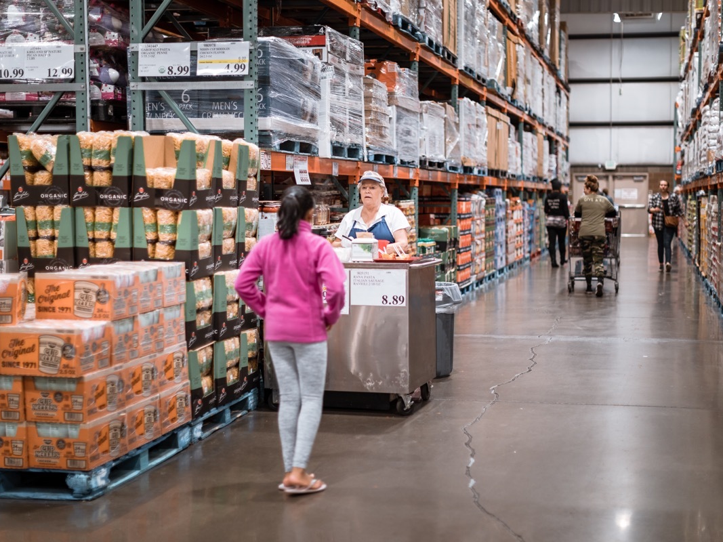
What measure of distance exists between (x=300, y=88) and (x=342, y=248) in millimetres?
1575

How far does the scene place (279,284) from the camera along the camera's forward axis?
15.1 feet

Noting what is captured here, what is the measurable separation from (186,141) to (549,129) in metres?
21.7

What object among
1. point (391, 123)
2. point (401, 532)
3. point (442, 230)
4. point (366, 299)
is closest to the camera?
point (401, 532)

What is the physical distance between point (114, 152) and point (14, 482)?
2048mm

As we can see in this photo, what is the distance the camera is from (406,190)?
13.4 m

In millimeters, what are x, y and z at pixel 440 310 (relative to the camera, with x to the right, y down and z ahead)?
(673, 337, 7672)

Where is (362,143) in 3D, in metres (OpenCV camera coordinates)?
(0.01, -1.29, 9.17)

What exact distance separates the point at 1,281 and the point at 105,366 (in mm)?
684

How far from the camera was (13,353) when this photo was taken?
15.0 ft

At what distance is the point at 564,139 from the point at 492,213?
45.1 feet

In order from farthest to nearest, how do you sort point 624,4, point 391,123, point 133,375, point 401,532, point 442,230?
point 624,4, point 442,230, point 391,123, point 133,375, point 401,532

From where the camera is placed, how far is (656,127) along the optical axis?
116ft

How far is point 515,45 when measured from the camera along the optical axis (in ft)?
61.0

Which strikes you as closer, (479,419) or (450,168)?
(479,419)

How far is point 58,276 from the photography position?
15.7ft

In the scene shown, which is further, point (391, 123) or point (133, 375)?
point (391, 123)

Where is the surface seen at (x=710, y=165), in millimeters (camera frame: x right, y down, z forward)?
(4827, -1458, 12564)

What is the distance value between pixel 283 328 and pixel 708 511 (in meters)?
2.26

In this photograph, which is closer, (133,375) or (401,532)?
(401,532)

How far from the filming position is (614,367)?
8.30 metres

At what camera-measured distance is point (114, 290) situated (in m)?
4.72

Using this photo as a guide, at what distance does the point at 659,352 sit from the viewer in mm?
9065
